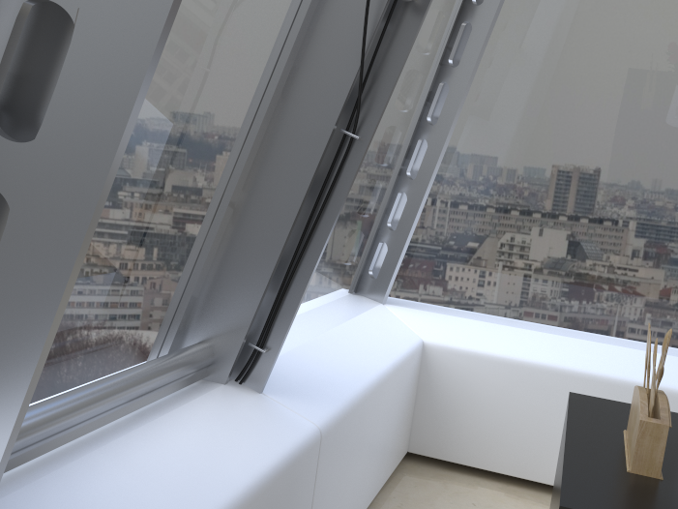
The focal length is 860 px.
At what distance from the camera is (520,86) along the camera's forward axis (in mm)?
4235

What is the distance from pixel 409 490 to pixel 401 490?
41mm

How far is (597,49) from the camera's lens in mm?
4066

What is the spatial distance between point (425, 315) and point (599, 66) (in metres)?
1.51

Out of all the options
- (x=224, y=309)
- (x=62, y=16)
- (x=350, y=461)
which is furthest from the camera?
(x=350, y=461)

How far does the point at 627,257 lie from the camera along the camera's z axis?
14.3 feet

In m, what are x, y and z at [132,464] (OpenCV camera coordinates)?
(-0.47, 0.48, 1.96)

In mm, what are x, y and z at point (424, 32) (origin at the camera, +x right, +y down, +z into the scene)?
(373, -973, 3773)

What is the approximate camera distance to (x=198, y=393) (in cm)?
250

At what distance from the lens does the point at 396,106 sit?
12.8 feet

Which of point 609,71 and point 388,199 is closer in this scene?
point 609,71

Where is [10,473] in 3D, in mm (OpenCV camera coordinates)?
(-674, 449, 1746)

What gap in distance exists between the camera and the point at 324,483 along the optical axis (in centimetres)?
278

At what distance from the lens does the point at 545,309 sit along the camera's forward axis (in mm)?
4588

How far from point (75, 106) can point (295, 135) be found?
1.27 m

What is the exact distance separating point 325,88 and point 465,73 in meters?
1.80

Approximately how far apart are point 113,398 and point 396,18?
132cm

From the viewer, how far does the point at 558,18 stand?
408 cm

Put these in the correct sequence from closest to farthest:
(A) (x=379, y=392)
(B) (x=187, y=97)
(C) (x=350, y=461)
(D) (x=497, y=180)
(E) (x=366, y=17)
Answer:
(B) (x=187, y=97), (E) (x=366, y=17), (C) (x=350, y=461), (A) (x=379, y=392), (D) (x=497, y=180)

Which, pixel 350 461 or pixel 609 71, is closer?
pixel 350 461

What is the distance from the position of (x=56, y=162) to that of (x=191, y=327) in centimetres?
140

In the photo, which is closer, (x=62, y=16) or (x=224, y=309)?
(x=62, y=16)

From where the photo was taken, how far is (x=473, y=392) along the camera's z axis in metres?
4.22
